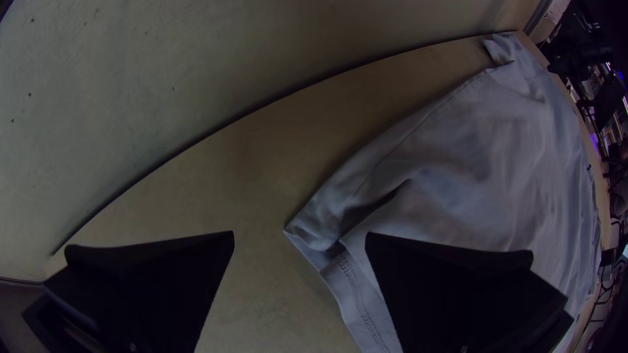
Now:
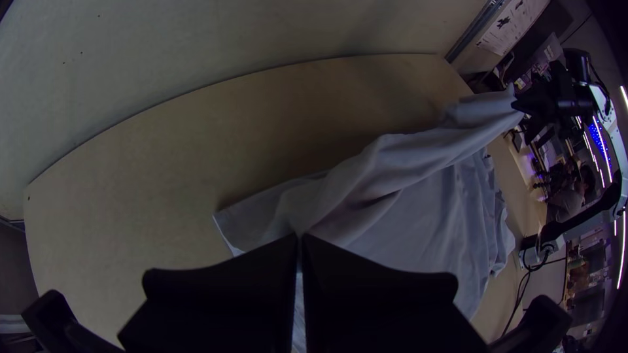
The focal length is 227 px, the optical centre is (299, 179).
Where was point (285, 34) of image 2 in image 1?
[398, 0]
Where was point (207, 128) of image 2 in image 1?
[303, 184]
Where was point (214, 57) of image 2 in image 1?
[289, 39]
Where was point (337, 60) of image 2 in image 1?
[453, 41]
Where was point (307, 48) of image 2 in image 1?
[420, 23]
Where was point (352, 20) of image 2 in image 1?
out of view
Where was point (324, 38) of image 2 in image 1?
[439, 10]
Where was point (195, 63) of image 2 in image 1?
[253, 55]
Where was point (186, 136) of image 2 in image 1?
[266, 206]
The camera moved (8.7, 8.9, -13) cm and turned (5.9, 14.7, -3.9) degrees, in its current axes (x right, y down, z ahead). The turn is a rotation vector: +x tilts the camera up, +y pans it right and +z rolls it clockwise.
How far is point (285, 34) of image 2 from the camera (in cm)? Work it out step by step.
In image 1: (398, 0)
Lens distortion: too large to triangulate
Depth ~ 32.2 cm
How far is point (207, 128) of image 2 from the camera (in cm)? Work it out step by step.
In image 1: (303, 184)
Lens distortion: too large to triangulate
Depth ~ 28.7 cm
